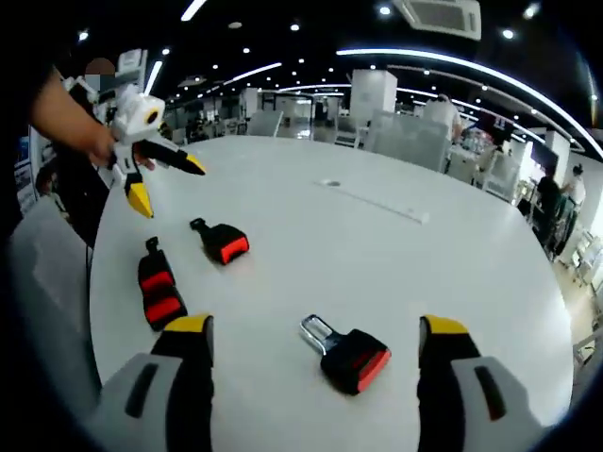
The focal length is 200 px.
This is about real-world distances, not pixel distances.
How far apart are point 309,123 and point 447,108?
4.677 m

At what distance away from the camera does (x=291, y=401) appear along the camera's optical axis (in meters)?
0.118

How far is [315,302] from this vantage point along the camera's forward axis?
8.41 inches

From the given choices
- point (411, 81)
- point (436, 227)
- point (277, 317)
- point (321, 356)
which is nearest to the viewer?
point (321, 356)

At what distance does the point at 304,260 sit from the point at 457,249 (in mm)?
291

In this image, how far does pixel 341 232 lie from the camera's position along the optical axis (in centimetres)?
33.3

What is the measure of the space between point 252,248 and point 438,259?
300 mm

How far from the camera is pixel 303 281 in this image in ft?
0.789

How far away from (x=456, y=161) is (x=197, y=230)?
8.818 ft

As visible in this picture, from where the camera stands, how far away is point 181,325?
85 mm

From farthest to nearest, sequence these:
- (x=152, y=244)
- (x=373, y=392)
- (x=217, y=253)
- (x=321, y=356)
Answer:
1. (x=152, y=244)
2. (x=217, y=253)
3. (x=321, y=356)
4. (x=373, y=392)

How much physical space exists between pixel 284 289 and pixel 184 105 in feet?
23.113

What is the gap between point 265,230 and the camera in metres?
0.334

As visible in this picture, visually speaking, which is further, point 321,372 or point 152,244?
point 152,244

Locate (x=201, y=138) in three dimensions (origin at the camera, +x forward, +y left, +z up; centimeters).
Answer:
(494.5, 295.5, 259.3)

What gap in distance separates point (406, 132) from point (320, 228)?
35.02 inches

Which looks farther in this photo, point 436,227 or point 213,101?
point 213,101

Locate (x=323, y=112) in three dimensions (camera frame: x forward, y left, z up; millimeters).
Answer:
(5559, -659, 3584)

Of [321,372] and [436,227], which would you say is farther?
[436,227]

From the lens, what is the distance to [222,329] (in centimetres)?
17.6

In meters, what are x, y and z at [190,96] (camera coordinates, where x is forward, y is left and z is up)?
(4.777, 3.686, 4.264)

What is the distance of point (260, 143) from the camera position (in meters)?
1.129

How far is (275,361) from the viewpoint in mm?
152
